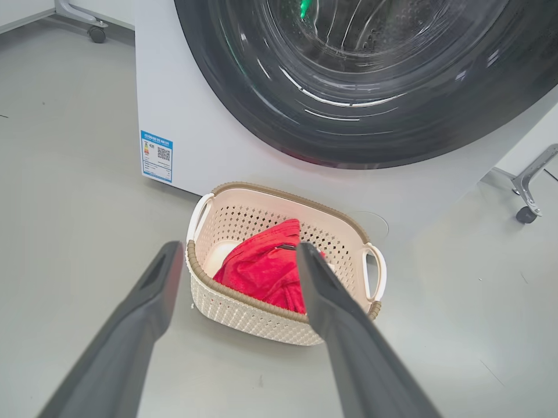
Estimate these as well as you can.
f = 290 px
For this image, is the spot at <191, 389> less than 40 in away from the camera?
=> Yes.
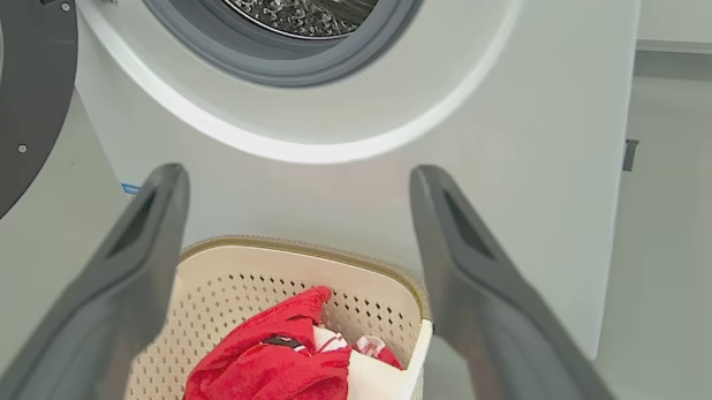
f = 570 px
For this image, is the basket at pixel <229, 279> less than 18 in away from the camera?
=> No.
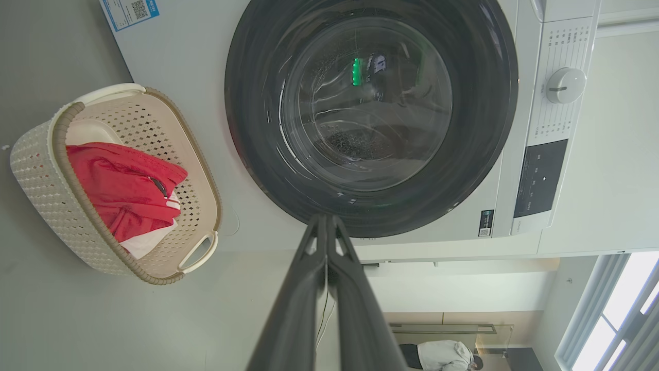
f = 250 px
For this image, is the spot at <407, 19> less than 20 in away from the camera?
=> Yes.
